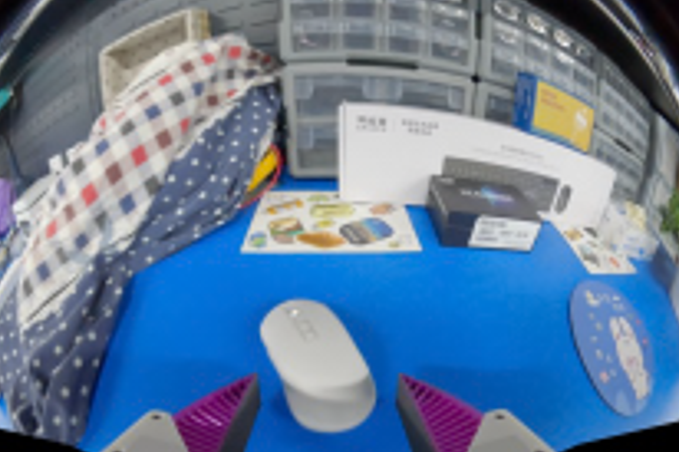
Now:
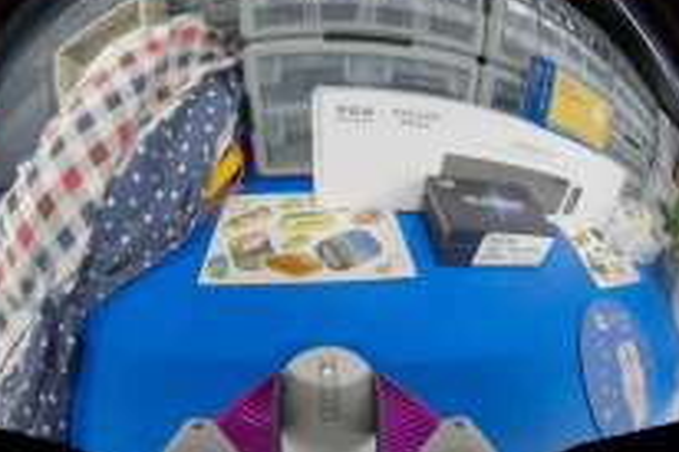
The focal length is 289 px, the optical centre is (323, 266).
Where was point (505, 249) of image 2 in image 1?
[497, 232]
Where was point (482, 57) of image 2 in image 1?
[476, 76]
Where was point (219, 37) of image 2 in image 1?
[259, 57]
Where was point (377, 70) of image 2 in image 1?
[390, 89]
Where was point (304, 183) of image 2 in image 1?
[329, 184]
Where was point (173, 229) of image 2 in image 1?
[220, 209]
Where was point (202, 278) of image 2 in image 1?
[245, 247]
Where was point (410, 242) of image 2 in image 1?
[417, 228]
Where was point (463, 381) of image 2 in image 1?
[460, 327]
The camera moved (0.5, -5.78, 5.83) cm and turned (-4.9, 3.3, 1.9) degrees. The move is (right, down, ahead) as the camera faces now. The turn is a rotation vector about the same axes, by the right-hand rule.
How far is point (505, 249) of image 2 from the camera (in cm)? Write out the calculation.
Match in image 1: (497, 232)
Lens distortion: too large to triangulate
Depth by eye ~ 25.1 cm
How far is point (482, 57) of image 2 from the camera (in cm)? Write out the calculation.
Match in image 1: (476, 76)
Lens distortion: too large to triangulate
Depth by eye ~ 23.7 cm
